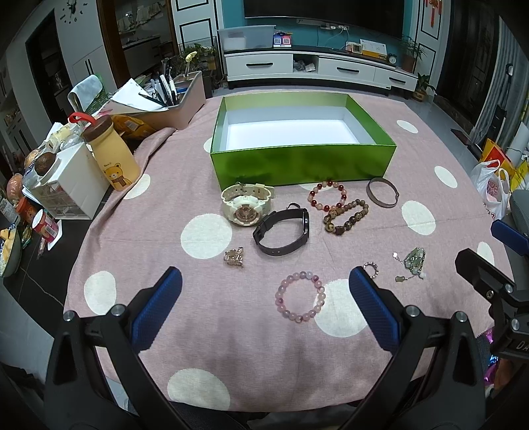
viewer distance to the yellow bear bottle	0.278 meters
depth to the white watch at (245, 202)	0.241 meters
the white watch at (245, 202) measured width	0.062 meters
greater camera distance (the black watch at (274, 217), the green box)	the green box
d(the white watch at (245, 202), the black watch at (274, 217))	0.042 meters
